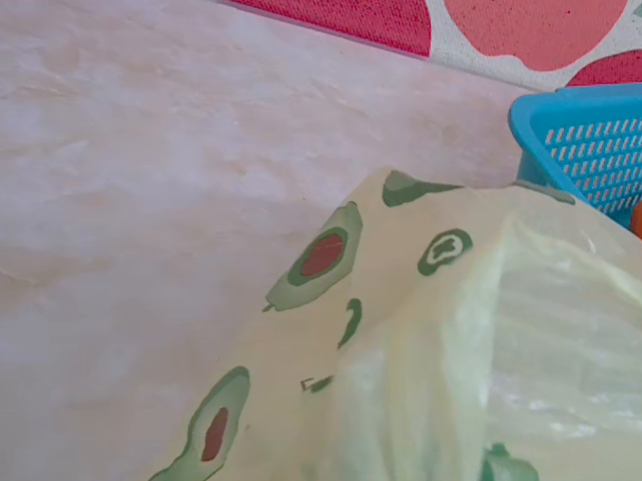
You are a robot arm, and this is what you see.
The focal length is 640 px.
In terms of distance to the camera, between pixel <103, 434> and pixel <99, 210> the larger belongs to pixel <99, 210>.
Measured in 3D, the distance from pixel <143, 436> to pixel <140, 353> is 4.1 centimeters.
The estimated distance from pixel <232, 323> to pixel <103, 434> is 7.9 centimeters.
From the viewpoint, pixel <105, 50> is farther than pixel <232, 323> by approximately 11.6 centimeters.
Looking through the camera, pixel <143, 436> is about 29.9 centimeters away.
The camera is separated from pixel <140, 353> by 32.6 centimeters.
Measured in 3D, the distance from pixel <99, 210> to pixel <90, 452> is 13.0 centimeters.
